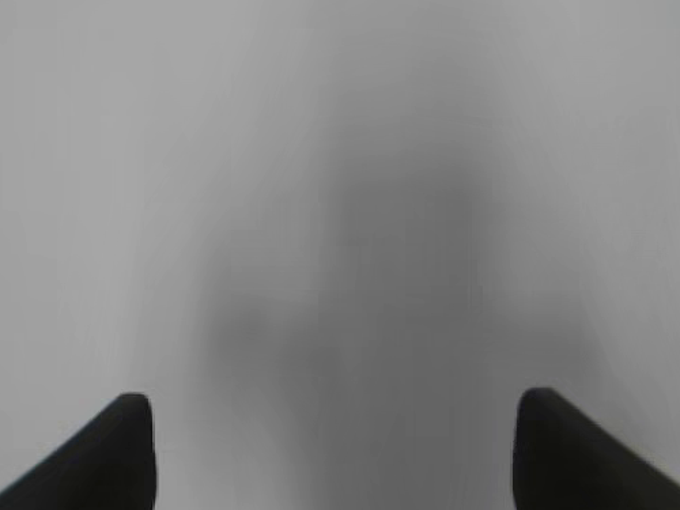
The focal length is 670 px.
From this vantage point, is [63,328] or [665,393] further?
[63,328]

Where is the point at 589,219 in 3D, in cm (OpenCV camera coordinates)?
(6.8, -1.0, 18.5)

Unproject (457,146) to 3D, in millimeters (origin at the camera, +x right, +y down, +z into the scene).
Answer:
(35, -32, 199)

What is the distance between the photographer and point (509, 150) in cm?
19.4

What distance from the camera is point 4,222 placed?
0.249 metres

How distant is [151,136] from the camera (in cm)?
23.4

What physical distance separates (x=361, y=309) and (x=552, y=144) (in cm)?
7.2

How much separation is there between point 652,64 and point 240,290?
136 mm

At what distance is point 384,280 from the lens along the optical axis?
0.201 metres

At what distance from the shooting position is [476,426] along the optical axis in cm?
18.8

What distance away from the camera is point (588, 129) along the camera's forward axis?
188mm

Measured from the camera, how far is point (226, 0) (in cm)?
23.2

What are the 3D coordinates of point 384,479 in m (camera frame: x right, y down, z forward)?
(0.013, 0.064, 0.194)

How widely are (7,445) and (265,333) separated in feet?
0.345

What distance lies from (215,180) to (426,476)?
0.375 ft

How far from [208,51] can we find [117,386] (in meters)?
0.119

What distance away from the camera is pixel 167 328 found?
0.727 feet

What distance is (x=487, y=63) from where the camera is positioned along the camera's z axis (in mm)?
200

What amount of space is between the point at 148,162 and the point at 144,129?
1.2cm
